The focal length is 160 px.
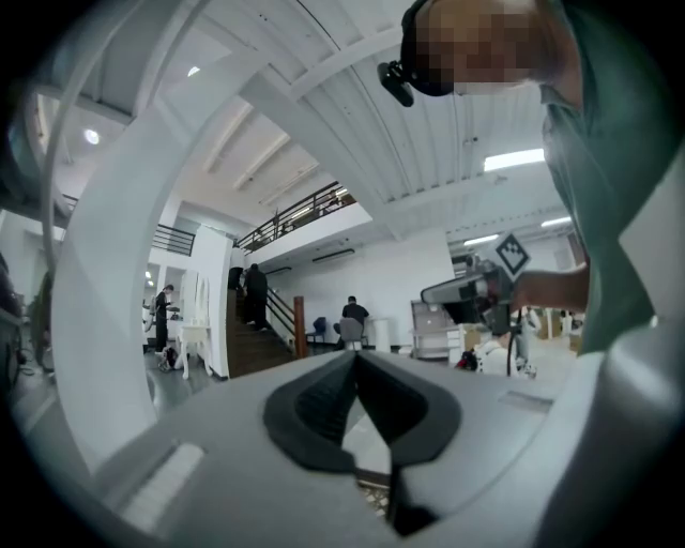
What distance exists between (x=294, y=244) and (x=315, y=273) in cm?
129.8

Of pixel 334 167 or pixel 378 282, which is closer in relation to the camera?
pixel 334 167

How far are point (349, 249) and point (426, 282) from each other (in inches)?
73.02

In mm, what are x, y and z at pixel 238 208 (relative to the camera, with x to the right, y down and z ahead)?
(-4386, -2582, 5376)

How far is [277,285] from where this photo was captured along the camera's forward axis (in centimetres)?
506.1

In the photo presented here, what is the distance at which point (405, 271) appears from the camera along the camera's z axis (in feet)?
11.710

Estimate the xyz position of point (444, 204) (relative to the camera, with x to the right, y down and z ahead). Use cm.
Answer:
(183.9, -133.2, 273.3)

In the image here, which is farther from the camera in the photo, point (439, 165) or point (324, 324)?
point (324, 324)

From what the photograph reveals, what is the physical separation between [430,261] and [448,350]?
1.917 metres

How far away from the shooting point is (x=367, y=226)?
112.39 inches

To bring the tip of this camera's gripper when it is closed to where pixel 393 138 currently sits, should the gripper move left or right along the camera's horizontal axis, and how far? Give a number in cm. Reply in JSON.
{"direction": "right", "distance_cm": 47.1}

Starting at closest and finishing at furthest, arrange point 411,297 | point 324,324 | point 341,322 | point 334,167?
point 334,167 < point 341,322 < point 411,297 < point 324,324

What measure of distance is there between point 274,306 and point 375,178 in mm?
3562

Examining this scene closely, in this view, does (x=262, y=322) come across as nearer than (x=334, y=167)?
No

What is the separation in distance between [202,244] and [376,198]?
3746 mm

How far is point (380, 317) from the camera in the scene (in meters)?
3.600

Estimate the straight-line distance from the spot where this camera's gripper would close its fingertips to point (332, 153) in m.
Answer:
1.771

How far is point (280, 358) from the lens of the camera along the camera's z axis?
2.594 meters

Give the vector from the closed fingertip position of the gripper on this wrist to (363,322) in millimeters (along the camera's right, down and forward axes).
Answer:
(269, 938, 3058)

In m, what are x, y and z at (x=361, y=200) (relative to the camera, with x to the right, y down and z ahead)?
(0.162, -1.019, 2.136)

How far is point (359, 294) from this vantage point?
3.907m

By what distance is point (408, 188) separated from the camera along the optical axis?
226.9 cm

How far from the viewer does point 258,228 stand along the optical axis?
15.343 feet

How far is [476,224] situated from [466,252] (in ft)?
5.156

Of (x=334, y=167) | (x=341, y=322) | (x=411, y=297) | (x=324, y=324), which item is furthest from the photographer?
(x=324, y=324)

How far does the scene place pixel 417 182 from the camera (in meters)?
2.135

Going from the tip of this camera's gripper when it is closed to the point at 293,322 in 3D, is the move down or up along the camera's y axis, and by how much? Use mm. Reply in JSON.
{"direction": "down", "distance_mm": 930}
